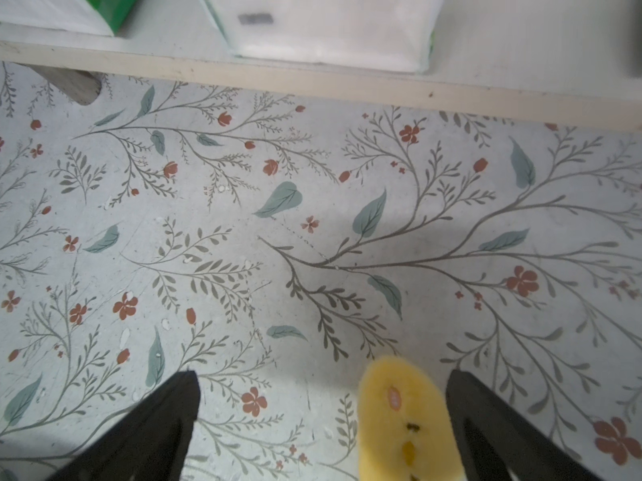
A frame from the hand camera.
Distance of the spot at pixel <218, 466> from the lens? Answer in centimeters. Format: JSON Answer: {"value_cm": 15.2}
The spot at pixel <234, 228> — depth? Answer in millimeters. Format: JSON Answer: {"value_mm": 184}
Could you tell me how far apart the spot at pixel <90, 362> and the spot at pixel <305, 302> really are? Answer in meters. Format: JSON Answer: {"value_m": 0.146}
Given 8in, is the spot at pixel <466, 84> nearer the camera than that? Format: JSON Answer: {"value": true}
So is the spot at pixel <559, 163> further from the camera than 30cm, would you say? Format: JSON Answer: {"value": false}
